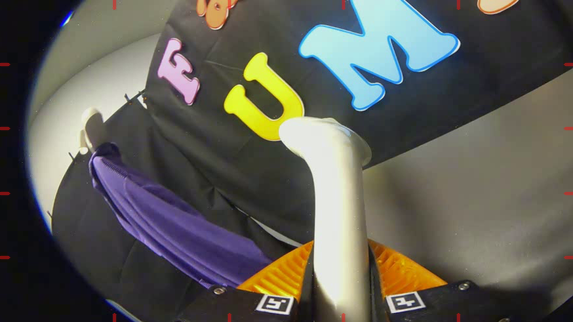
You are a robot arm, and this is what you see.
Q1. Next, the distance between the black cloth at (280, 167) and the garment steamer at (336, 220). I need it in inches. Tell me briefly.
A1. ~31.0 inches

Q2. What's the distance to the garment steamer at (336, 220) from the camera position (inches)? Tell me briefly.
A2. Roughly 4.6 inches from the viewpoint.

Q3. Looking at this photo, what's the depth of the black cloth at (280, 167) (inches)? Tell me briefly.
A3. Roughly 35.4 inches.

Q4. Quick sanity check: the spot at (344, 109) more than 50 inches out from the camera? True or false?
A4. false

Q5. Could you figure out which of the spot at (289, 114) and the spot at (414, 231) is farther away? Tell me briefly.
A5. The spot at (289, 114) sits farther back.

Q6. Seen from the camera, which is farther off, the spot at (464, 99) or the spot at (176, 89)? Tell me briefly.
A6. The spot at (176, 89) is further.

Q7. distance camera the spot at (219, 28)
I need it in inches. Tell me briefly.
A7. 25.0 inches.

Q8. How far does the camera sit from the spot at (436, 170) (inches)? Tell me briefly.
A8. Estimated at 7.4 inches.

